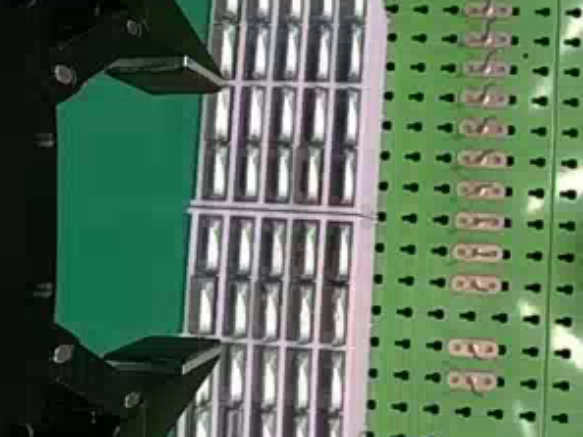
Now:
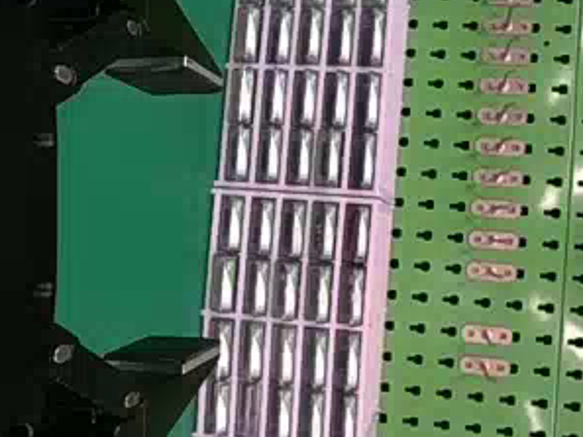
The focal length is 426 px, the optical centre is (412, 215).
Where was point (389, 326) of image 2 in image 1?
[374, 342]
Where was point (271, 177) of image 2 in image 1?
[250, 195]
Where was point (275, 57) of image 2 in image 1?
[252, 74]
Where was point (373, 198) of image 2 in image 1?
[355, 215]
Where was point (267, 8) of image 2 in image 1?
[243, 24]
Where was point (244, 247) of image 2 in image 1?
[223, 268]
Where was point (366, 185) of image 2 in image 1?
[347, 201]
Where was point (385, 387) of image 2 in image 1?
[372, 404]
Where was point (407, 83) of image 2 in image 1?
[387, 96]
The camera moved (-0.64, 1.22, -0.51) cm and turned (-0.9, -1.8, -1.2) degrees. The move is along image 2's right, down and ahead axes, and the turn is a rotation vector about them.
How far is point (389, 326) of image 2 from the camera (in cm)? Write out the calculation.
Same point in image 1: (374, 342)
Lens distortion: small
With the camera's turn undone = (374, 342) rotated by (0.9, 1.8, 1.2) degrees = (385, 334)
Parallax in y = 334 - 326 = 8 px, too small to triangulate
Depth ≈ 69.5 cm
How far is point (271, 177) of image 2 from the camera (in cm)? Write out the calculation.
Same point in image 1: (250, 195)
Lens distortion: small
With the camera's turn undone = (250, 195) rotated by (0.9, 1.8, 1.2) degrees = (266, 185)
Parallax in y = 185 - 177 = 8 px, too small to triangulate
Depth ≈ 55.1 cm
